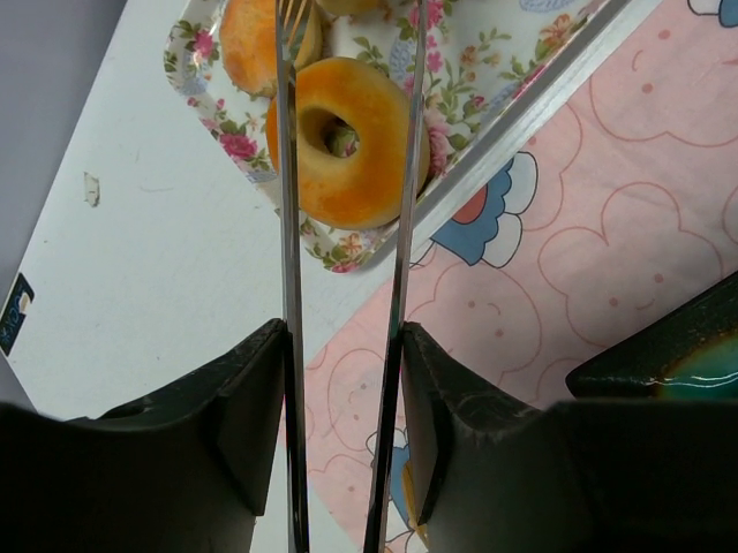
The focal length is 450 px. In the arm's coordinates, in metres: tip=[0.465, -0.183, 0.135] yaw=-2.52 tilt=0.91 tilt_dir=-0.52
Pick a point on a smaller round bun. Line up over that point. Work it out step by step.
Smaller round bun: at (245, 44)
Spot straight below the gripper: (451, 296)
Error right in the image ≈ -0.104 m
Error up in the image ≈ 0.138 m
Image right, in the arm's axes = (cos(yaw), sin(yaw)) = (cos(-2.52), sin(-2.52)) = (-0.813, -0.582)
Image up, in the arm's axes = (-sin(yaw), cos(yaw)) = (0.582, -0.813)
Move = error right × image right + error up × image up = -0.104 × (-0.813, -0.582) + 0.138 × (0.582, -0.813) = (0.165, -0.052) m
New position = tip + move = (0.465, -0.183) + (0.165, -0.052) = (0.630, -0.235) m
Length of the move = √(0.165² + (-0.052)²) = 0.173 m
Lined up already (within 0.02 m)? 0.173 ≥ 0.02, so no
